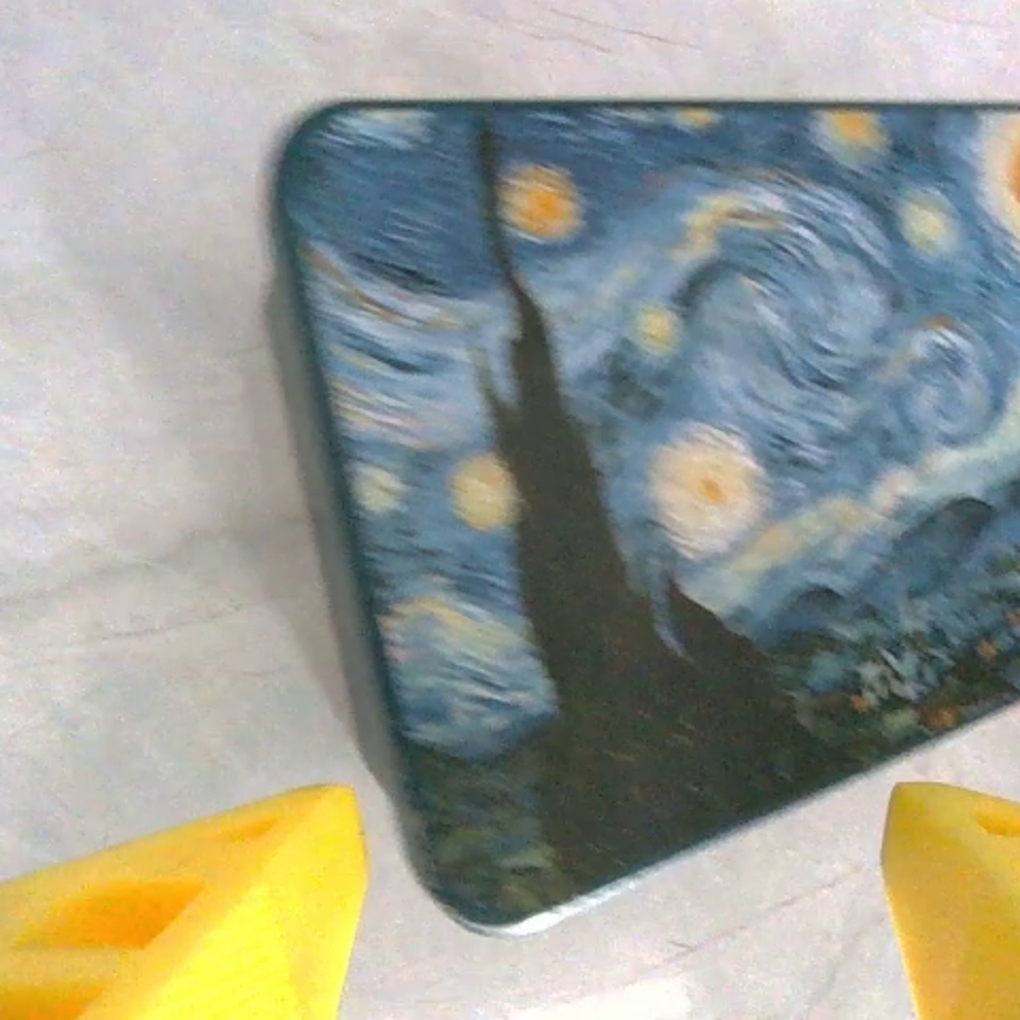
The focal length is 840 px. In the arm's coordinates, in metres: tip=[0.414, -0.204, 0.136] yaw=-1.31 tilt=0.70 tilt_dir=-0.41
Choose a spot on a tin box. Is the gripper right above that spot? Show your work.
Tin box: pixel (695, 470)
Spot straight below the gripper: (503, 759)
Offset right in the image ≈ 0.034 m
Offset up in the image ≈ 0.046 m
Image right, in the arm's axes = (cos(yaw), sin(yaw)) = (cos(-1.31), sin(-1.31)) = (0.258, -0.966)
Image up, in the arm's axes = (-sin(yaw), cos(yaw)) = (0.966, 0.258)
Move = offset right * image right + offset up * image up = 0.034 * (0.258, -0.966) + 0.046 * (0.966, 0.258) = (0.053, -0.021) m
Target = tip + move = (0.414, -0.204) + (0.053, -0.021) = (0.467, -0.225) m
Distance to move = sqrt(0.053^2 + (-0.021)^2) = 0.057 m
Lined up (within 0.02 m)? 0.057 >= 0.02, so no
